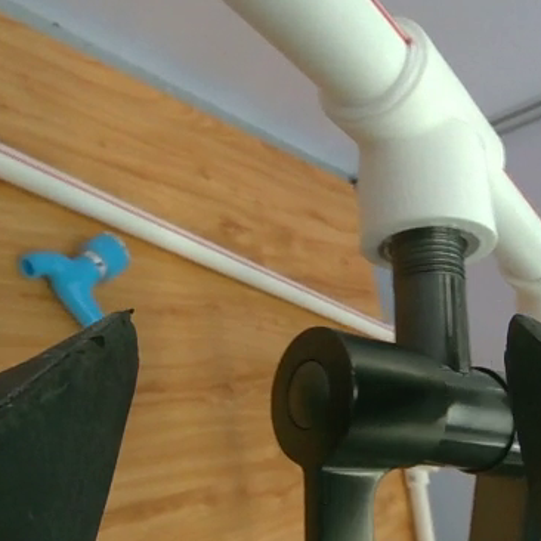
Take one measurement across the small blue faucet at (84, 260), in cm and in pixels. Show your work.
Real span: about 6.5 cm
Endpoints: (56, 293), (107, 234)
Span in the image = sqrt((107 - 56)^2 + (293 - 234)^2) = 78 px
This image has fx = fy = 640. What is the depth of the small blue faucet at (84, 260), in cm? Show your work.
Depth = focal length * real span / span in the image = 640 * 6.5 / 78 = 53.3 cm
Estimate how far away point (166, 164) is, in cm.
70.1
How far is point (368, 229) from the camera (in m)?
0.173
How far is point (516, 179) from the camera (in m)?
1.036
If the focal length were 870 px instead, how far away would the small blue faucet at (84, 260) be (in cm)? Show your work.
Depth = focal length * real span / span in the image = 870 * 6.5 / 78 = 72.5 cm
